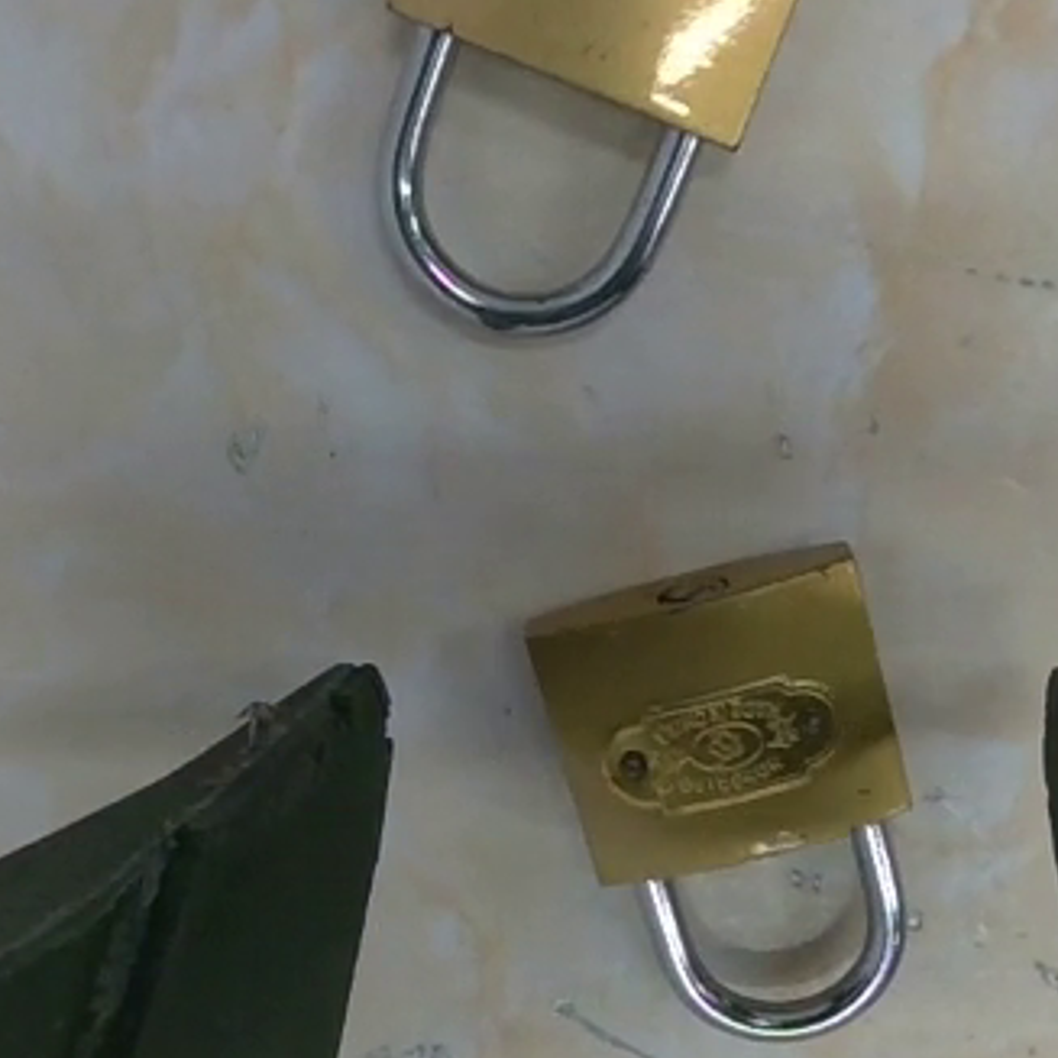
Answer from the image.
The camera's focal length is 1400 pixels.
Q1. Find the true width of the brass padlock at pixel column 706, row 671. A rough figure will do. Say it as you would aloud.
A1. Four centimetres

Q2. The brass padlock at pixel column 706, row 671 — depth? A rough figure will do. Say it as you would aloud.
A2. Fifteen centimetres

